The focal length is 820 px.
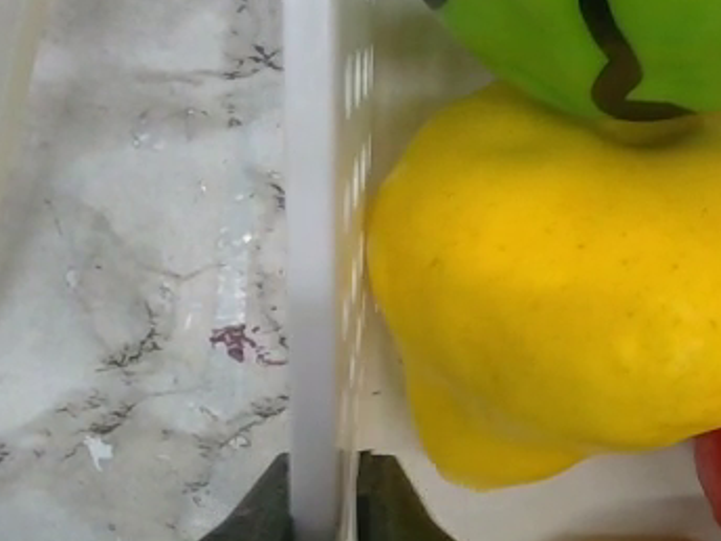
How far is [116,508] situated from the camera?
206 mm

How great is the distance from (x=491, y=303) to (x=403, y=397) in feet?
0.237

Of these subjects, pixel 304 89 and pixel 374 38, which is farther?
pixel 374 38

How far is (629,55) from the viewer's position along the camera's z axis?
0.337ft

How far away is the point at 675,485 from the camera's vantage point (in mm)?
192

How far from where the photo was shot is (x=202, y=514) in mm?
206

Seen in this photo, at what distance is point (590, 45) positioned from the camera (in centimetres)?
10.3

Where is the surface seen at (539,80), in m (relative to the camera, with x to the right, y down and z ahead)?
(0.024, -0.025, 0.115)

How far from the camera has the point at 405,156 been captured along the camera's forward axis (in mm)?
138

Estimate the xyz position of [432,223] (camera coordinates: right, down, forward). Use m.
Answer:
(0.011, -0.007, 0.126)

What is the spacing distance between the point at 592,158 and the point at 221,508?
13.2 cm

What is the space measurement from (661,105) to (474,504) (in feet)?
0.388

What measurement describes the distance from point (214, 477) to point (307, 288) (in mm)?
113

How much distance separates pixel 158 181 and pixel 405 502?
0.100m

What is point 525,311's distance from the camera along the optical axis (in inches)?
4.66

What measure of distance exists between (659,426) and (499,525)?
0.090 meters

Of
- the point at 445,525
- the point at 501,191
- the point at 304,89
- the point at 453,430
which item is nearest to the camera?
the point at 304,89

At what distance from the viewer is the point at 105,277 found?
0.189m

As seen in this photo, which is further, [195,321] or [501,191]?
[195,321]

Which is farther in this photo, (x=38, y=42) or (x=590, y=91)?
(x=38, y=42)

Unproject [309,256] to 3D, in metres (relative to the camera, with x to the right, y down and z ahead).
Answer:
(-0.006, -0.002, 0.104)

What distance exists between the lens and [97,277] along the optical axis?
189mm

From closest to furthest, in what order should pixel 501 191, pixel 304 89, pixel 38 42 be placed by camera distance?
pixel 304 89 → pixel 501 191 → pixel 38 42
